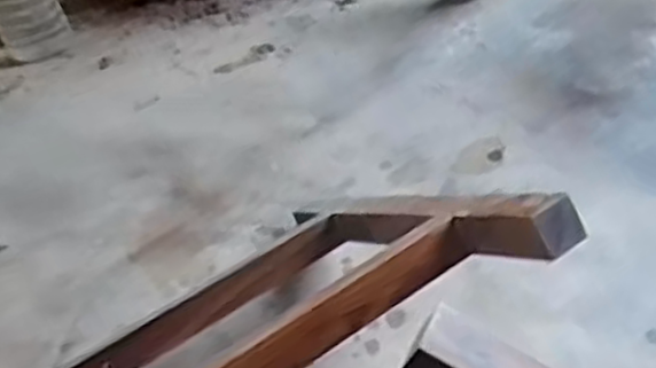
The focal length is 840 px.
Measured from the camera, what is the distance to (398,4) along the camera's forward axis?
60.31 inches

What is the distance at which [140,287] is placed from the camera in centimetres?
108.2

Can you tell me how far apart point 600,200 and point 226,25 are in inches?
32.67

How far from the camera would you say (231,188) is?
3.959ft

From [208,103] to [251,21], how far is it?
0.283 m

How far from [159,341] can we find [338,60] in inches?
25.13

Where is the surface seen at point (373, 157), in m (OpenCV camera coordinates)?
(0.066, -0.037, 1.196)

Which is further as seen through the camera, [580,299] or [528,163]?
[528,163]

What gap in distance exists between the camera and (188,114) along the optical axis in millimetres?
1371

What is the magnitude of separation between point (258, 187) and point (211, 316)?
0.273 metres

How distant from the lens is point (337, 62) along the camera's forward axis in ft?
4.616

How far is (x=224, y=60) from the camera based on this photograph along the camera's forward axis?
59.05 inches

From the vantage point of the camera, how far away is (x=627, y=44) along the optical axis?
1.323m

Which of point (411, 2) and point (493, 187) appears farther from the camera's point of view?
point (411, 2)

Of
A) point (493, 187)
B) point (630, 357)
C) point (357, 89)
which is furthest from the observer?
point (357, 89)

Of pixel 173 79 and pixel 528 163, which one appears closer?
pixel 528 163

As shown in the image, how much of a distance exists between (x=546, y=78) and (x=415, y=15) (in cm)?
31.6

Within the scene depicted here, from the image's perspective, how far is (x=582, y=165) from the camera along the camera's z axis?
109.6 centimetres

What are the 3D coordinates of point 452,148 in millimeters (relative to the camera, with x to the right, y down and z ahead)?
(175, -50, 1172)

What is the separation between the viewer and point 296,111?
4.332 ft

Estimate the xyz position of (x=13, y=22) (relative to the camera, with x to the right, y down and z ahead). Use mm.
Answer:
(-530, -276, 1583)

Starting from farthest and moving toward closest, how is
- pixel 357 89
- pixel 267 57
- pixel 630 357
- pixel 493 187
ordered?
pixel 267 57, pixel 357 89, pixel 493 187, pixel 630 357

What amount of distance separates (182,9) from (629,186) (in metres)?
0.966
